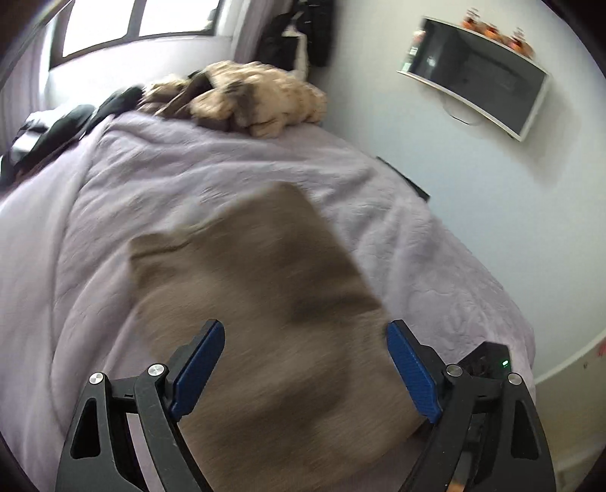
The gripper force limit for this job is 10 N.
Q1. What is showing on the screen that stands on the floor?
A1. The screen is mounted on the wall, not standing on the floor, and it looks dark.

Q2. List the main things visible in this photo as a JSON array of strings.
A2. ["brown garment", "bedcover", "wall-mounted screen", "small orange and brown figures", "pile of cream and brown fabric", "dark items on the bed", "window", "curtain", "dark bag or clothing hanging by the wall", "gripper fingers with blue pads"]

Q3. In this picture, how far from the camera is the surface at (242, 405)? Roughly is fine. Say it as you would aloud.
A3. one hundred forty-two millimetres

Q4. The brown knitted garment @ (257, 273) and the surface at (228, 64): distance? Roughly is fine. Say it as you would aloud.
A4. six hundred fifty-nine millimetres

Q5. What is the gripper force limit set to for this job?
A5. 10 N

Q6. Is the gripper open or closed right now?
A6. It is open.

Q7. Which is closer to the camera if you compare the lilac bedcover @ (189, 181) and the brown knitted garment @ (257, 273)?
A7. the brown knitted garment

